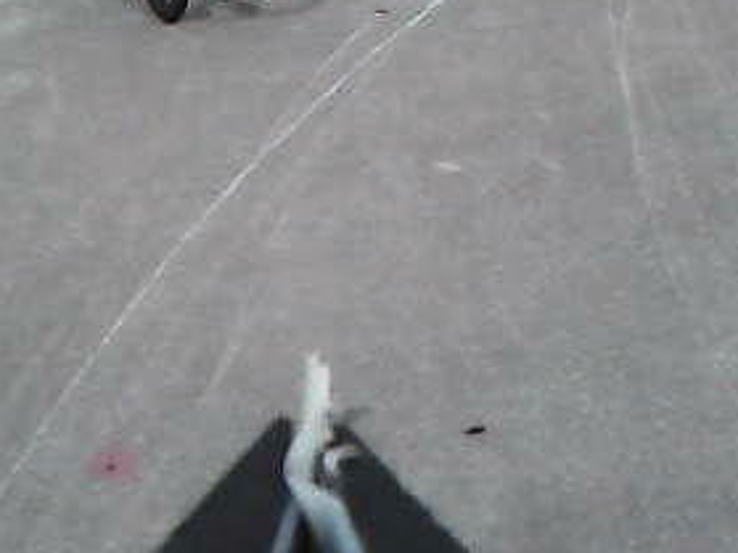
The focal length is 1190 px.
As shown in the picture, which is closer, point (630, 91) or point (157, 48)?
point (630, 91)

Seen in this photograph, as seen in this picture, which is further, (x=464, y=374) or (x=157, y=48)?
(x=157, y=48)

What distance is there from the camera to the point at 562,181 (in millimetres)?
376

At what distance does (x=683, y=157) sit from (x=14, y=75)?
0.839 feet

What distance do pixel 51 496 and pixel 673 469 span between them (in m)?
0.145

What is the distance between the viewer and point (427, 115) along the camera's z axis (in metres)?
0.415

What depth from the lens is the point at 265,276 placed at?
0.347 m

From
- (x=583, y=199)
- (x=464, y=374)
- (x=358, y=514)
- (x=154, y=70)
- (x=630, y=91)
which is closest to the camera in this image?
(x=358, y=514)

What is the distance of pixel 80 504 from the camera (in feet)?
0.924

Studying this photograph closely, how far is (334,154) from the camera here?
1.304 feet

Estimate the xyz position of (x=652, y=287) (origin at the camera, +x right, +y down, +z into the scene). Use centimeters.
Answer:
(7.7, 0.3, 33.1)

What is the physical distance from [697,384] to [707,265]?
0.049 meters

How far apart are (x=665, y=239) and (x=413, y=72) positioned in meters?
0.132

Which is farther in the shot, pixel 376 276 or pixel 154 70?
pixel 154 70

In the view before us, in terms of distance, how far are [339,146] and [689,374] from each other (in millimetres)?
150

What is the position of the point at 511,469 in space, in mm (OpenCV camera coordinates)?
(33, 45, 282)

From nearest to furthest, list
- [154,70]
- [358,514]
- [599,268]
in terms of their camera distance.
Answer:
[358,514], [599,268], [154,70]

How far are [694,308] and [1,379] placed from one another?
18.6 cm

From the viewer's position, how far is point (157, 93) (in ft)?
1.448

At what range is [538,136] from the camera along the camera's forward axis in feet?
1.305

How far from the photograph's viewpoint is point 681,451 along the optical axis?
0.930 ft

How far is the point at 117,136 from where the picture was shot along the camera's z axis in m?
0.417

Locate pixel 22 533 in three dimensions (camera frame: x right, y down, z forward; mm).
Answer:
(-80, 59, 276)
